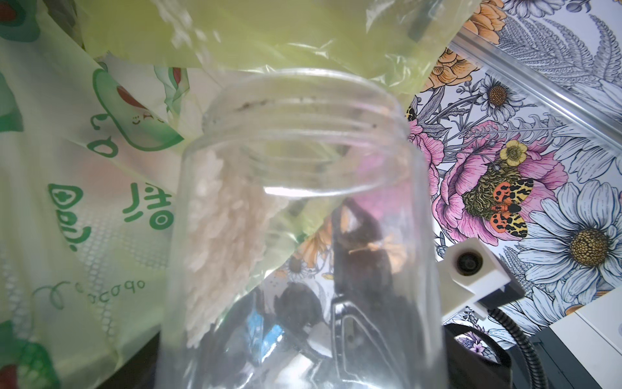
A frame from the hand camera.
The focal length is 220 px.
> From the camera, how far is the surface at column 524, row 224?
It's roughly 62.3 cm from the lens.
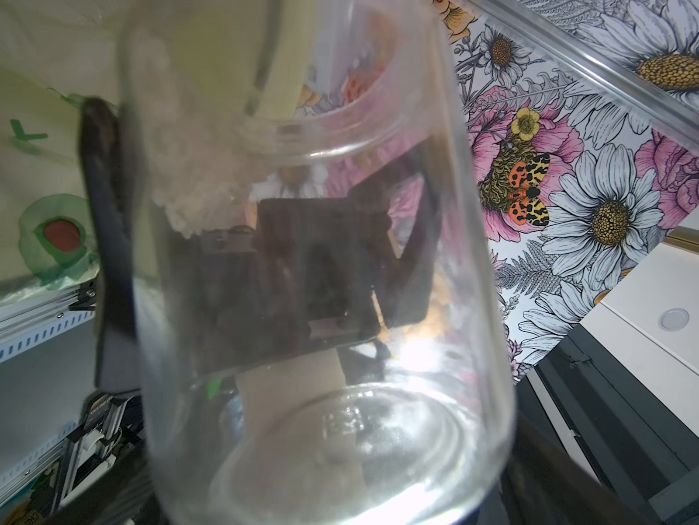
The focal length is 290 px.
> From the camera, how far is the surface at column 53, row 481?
It's roughly 84.7 cm from the lens.
